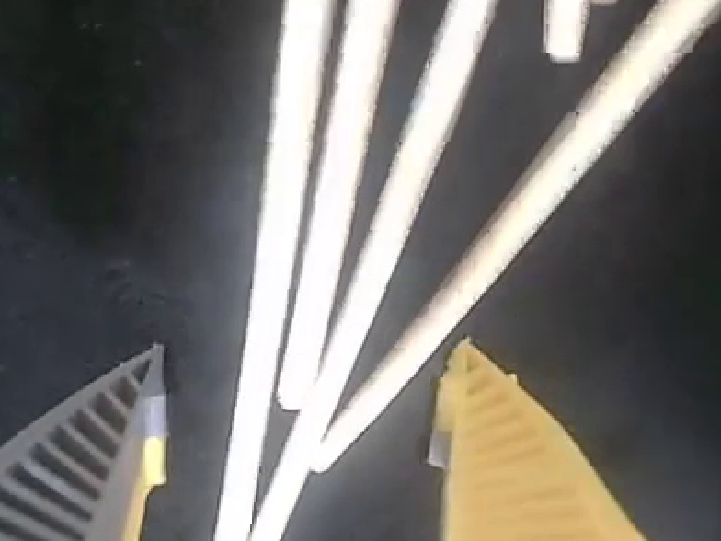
**Question:** I'd like the distance from the camera to pixel 469,304.
**Answer:** 0.151 metres.

**Question:** Now find how far pixel 469,304 is from pixel 35,91.
**Answer:** 0.081 metres.

**Question:** Checking: how far is pixel 35,91 from my camera right now?
**Answer:** 0.125 metres.

**Question:** In this picture, how far from the camera is pixel 348,155?
**Answer:** 0.136 metres.

**Question:** distance from camera to pixel 54,120?
**Answer:** 0.127 metres.

**Question:** Work out how far pixel 282,179 is from pixel 420,56.
**Answer:** 0.029 metres.

**Question:** the depth at pixel 282,179?
**Answer:** 0.136 metres.

